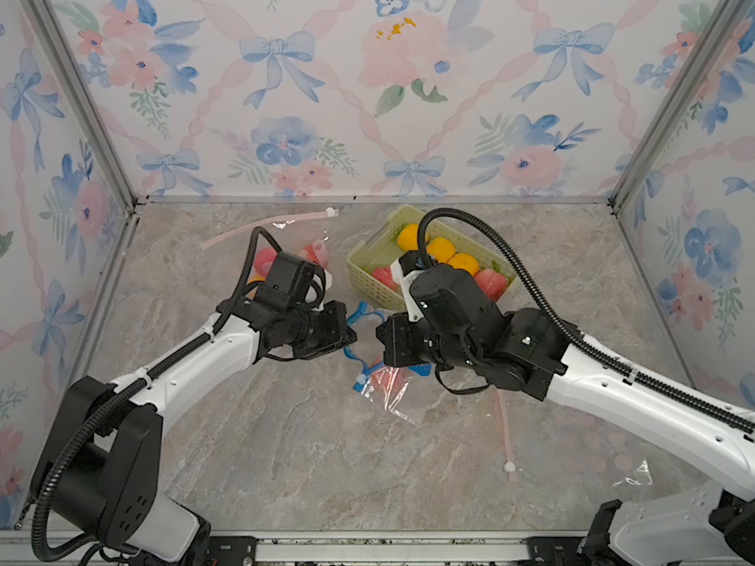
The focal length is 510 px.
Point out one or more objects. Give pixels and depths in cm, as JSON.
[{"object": "pink peach", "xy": [266, 257], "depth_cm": 97.0}, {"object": "pink peach green leaf", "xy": [391, 378], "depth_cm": 75.6}, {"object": "pink peach", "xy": [381, 276], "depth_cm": 100.7}, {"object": "blue zipper clear bag", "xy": [393, 389], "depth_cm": 76.0}, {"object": "yellow peach", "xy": [464, 262], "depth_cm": 104.1}, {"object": "pink peach", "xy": [494, 285], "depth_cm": 100.1}]
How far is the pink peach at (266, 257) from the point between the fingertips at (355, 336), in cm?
23.9
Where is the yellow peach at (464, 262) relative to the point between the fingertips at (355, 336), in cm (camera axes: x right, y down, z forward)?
22.4, -12.2, 18.1
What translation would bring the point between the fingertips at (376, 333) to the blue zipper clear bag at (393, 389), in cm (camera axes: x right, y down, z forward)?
2.5, 8.4, 1.2
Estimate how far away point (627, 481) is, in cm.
82.3
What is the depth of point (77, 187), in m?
1.050
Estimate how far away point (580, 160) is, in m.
1.173
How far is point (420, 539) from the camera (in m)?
0.787
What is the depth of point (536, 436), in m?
0.877
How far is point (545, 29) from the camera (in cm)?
94.3
